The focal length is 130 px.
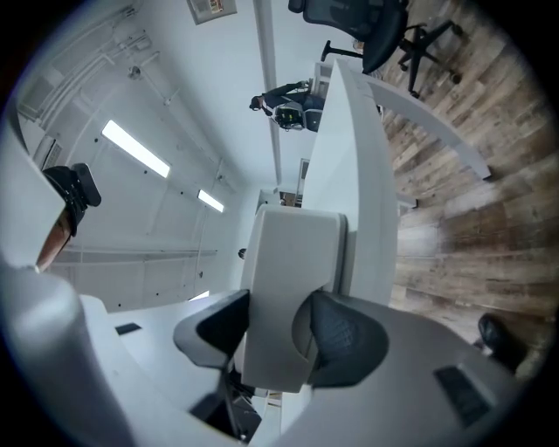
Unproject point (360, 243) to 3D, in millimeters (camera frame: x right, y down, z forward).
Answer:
(68, 16, 102)

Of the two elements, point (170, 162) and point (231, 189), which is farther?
point (231, 189)

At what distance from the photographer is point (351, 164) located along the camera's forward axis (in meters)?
0.12

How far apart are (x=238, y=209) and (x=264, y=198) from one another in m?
1.13

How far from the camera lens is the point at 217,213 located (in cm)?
421.8

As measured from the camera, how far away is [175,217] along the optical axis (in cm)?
258.3

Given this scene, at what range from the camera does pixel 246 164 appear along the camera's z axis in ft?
11.82

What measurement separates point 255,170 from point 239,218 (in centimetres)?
176.1

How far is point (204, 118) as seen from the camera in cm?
200.9

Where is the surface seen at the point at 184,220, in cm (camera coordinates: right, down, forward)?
(-240.3, -11.4, 286.6)

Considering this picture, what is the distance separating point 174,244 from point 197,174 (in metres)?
1.82

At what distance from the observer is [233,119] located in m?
2.09

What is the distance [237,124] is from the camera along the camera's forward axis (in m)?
2.22

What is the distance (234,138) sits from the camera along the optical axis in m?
2.61

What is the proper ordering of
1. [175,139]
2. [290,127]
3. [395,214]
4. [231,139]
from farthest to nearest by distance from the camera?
[231,139]
[175,139]
[290,127]
[395,214]

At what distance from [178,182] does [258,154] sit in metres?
2.03

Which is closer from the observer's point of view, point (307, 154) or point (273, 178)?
point (307, 154)
